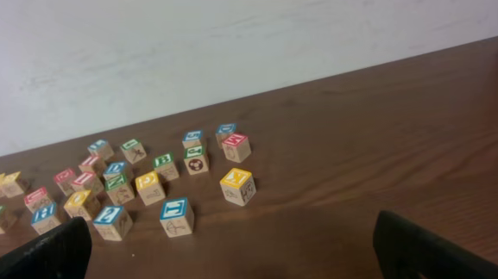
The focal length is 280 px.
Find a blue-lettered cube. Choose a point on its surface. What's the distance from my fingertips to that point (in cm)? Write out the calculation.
Where the fingertips would meet: pixel (225, 241), depth: about 9.5 cm
Blue-lettered cube: pixel (112, 222), depth: about 32.6 cm
Forward = object depth - fingertip depth = 32.6 - 9.5 = 23.1 cm
Right of the fingertips: about -13.2 cm
Down from the fingertips: about 6.3 cm
Straight-line distance = sqrt(forward^2 + right^2 + down^2) = sqrt(23.1^2 + (-13.2)^2 + 6.3^2) = 27.3 cm
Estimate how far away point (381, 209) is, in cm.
28.4
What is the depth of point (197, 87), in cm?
60.9
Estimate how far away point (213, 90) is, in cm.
61.3
